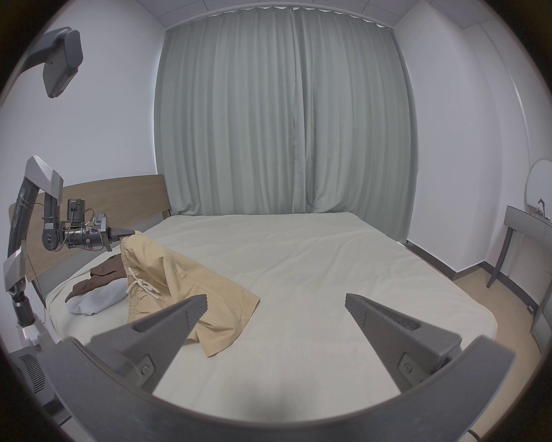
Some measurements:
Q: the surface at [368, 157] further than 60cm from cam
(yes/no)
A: yes
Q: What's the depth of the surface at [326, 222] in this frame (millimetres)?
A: approx. 1181mm
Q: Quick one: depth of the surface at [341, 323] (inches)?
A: approx. 13.2in
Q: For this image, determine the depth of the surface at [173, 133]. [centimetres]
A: approx. 120.3cm
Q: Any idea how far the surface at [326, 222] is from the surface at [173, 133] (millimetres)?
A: approx. 1722mm
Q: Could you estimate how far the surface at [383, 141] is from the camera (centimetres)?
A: approx. 116.2cm
